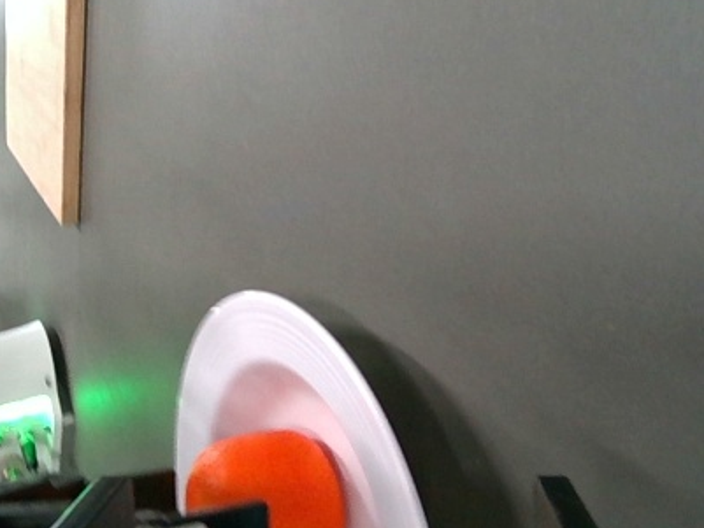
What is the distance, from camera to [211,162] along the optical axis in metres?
0.40

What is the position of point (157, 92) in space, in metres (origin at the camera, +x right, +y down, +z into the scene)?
(-0.132, -0.117, 0.462)

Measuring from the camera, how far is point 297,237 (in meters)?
0.32

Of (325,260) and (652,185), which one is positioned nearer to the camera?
(652,185)

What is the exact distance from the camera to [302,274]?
0.32 meters

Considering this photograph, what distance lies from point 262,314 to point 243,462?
0.208 feet

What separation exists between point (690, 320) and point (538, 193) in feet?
0.19

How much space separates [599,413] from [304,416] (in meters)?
0.14

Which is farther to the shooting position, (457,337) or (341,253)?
(341,253)

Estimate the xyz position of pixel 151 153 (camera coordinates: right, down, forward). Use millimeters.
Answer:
(-139, -77, 476)

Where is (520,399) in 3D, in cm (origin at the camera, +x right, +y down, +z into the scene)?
(5.4, 4.3, 21.7)

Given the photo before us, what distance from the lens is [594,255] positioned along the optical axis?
19.1 cm

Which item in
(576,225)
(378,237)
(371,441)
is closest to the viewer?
(576,225)

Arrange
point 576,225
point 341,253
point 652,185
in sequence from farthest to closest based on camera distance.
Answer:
point 341,253 > point 576,225 > point 652,185

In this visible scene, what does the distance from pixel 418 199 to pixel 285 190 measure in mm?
98

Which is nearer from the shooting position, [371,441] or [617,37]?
[617,37]

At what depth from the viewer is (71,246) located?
681mm

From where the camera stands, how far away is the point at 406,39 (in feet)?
0.82

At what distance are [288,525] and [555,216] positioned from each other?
165mm

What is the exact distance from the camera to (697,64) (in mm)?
163

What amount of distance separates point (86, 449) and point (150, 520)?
49.1cm

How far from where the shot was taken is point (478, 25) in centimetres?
22.1

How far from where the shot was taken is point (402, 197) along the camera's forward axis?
0.847 ft
